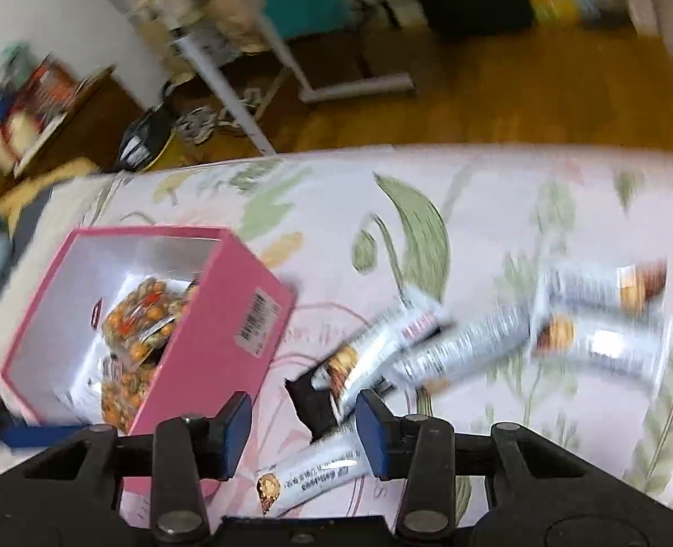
**For this image, determine the depth of the nut bag at <142, 317>.**
around 15.1 inches

**need distance the nut bag at <142, 317> to the bedspread at <503, 199>**
around 14.1 inches

**Depth estimate for the spot at <628, 231>, please.**
around 10.6 inches

**Could you estimate how far the bedspread at <503, 199> is from the camera?**
around 13.3 inches

**So which is further, the box at <218, 322> or the spot at <45, 32>?**
the spot at <45, 32>

**I'm wondering how far the box at <218, 322> is from the spot at <310, 16>.**
around 50.8 inches

**Compare the depth of the spot at <156, 253> and the spot at <310, 16>; which is closer to the camera?**
the spot at <156, 253>

**The spot at <333, 266> is it farther from camera than the spot at <384, 498>?**
yes

